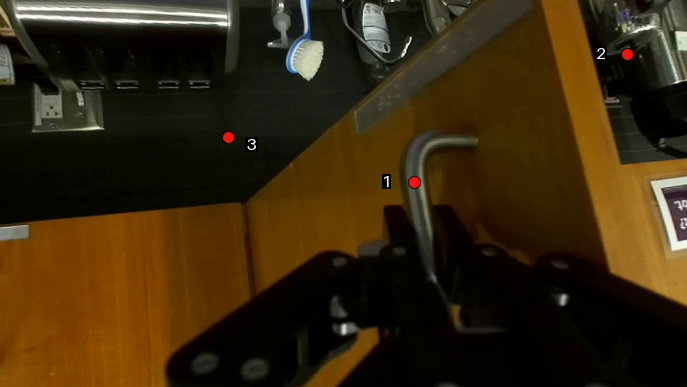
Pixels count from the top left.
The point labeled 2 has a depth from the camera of 1.01 m.
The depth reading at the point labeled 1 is 0.15 m.
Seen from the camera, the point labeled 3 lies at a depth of 0.84 m.
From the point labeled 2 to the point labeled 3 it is 0.96 m.
